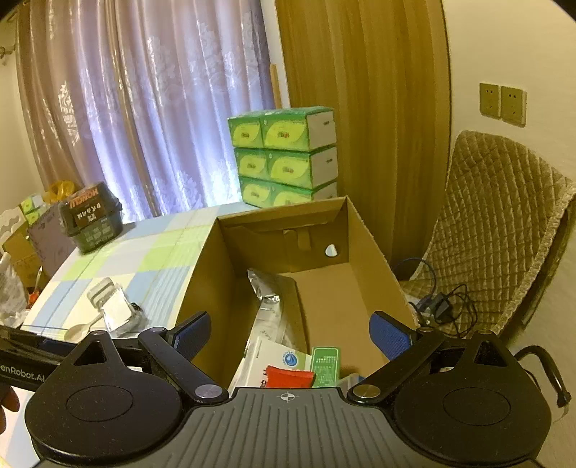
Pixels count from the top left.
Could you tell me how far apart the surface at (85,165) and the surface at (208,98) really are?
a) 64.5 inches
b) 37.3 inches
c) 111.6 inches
b
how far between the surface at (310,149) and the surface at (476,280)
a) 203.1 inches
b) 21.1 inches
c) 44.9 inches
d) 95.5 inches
b
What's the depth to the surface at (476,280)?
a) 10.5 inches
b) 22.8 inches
b
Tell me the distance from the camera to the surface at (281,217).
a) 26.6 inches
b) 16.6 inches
b
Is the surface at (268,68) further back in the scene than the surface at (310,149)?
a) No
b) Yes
b
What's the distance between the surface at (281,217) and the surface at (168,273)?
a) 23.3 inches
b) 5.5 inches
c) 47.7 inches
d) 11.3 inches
d
